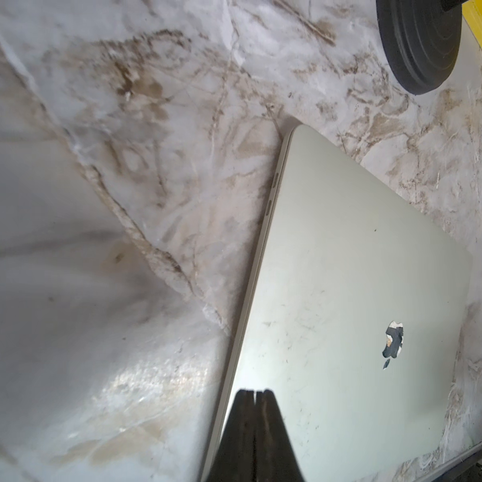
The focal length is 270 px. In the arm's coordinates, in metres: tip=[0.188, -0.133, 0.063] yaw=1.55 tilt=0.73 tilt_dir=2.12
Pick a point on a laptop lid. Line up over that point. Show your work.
Laptop lid: pixel (349, 271)
Going straight down, the gripper lands at: (195, 347)
Gap right in the picture ~ 0.110 m
Gap up in the picture ~ 0.026 m
Picture right, in the arm's axes = (cos(yaw), sin(yaw)) = (cos(1.55), sin(1.55)) = (0.021, 1.000)
Picture up, in the arm's axes = (-sin(yaw), cos(yaw)) = (-1.000, 0.021)
Move = gap right * picture right + gap up * picture up = 0.110 * (0.021, 1.000) + 0.026 * (-1.000, 0.021) = (-0.024, 0.111) m
Target = tip + move = (0.188, -0.133) + (-0.024, 0.111) = (0.164, -0.022) m
Length of the move = sqrt((-0.024)**2 + 0.111**2) = 0.114 m
Lined up to begin with (within 0.02 m)? 0.114 >= 0.02, so no
